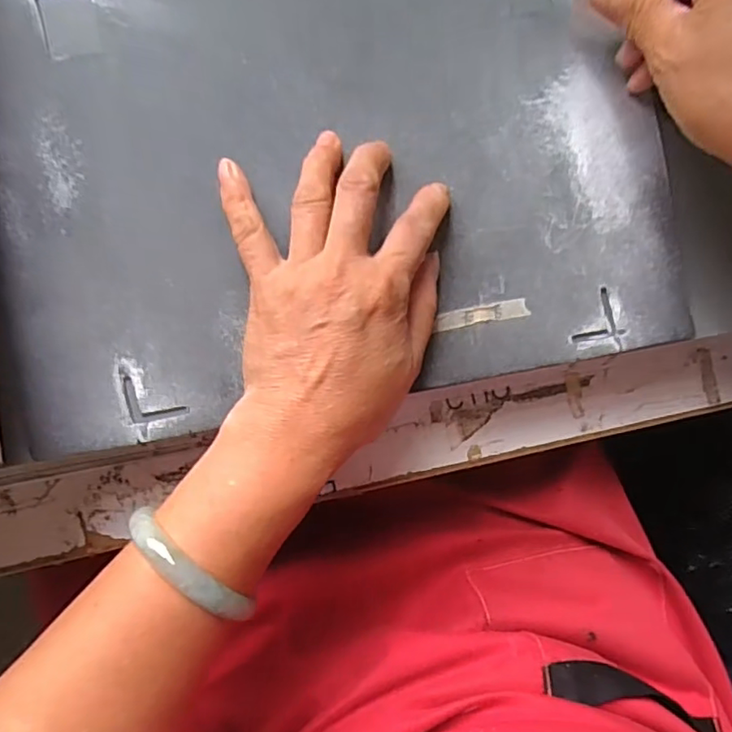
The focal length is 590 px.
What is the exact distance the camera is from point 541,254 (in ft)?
1.10

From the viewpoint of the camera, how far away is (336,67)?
1.112 feet

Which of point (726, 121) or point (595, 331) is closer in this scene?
point (726, 121)

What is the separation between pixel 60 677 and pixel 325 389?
0.516ft

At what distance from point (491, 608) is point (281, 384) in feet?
0.68

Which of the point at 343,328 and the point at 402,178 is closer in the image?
the point at 343,328

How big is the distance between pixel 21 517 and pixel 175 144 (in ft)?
0.71

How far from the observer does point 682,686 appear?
13.51 inches

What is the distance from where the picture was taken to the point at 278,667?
0.35m

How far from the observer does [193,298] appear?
0.31 m

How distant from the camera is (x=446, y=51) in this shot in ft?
1.13

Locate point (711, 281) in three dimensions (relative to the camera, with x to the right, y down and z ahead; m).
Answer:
(0.198, -0.045, 0.343)

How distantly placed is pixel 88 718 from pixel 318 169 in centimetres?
25.9

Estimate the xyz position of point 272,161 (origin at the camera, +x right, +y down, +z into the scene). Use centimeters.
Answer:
(-4.6, -9.9, 32.8)

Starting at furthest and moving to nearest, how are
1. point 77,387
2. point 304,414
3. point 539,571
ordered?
point 539,571 → point 77,387 → point 304,414

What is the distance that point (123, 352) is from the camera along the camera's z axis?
30.2 cm

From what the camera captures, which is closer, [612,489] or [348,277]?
[348,277]

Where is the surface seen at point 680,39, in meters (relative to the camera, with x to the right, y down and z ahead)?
(0.143, -0.142, 0.292)

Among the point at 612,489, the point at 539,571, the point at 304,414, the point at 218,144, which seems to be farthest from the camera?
the point at 612,489

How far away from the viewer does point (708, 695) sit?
0.34 m

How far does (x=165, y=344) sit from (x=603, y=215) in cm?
24.5

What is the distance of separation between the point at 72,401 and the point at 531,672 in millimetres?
279

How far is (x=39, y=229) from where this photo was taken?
30.6 cm
